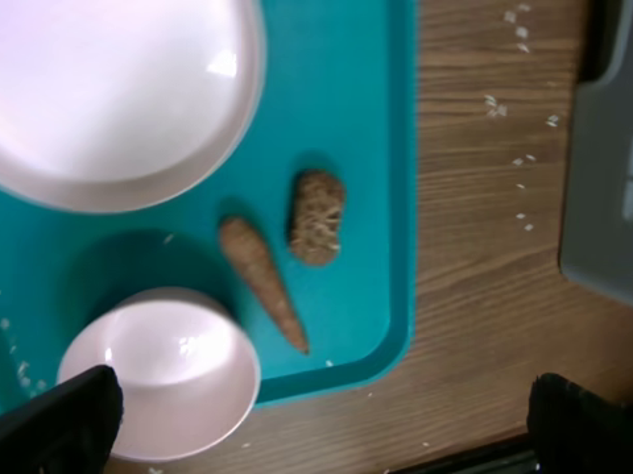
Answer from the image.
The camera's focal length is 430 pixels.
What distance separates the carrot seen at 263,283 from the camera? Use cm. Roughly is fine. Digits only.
29
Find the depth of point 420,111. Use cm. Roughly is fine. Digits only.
30
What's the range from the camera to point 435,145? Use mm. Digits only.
314
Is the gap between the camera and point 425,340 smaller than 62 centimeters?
yes
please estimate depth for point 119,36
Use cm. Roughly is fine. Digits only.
25
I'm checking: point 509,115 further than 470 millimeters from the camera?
no
